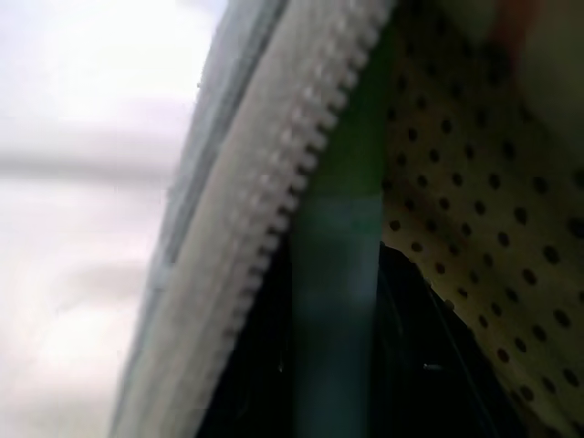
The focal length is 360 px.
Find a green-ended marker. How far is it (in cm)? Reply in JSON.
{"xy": [335, 237], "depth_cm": 6.5}
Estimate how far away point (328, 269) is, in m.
0.067
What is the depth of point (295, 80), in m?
0.053
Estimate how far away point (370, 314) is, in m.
0.069
